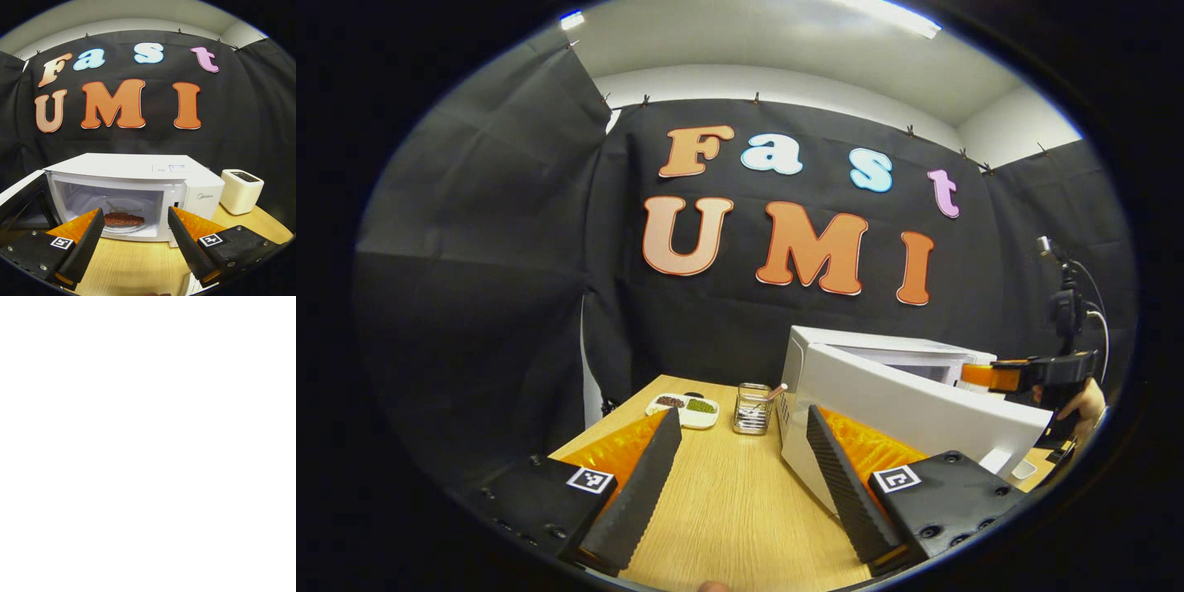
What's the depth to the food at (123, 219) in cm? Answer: about 34.8 cm
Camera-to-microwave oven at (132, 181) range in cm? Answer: about 25.7 cm
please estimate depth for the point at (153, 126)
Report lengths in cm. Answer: about 67.1 cm
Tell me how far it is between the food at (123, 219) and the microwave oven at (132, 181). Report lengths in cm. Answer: about 20.1 cm
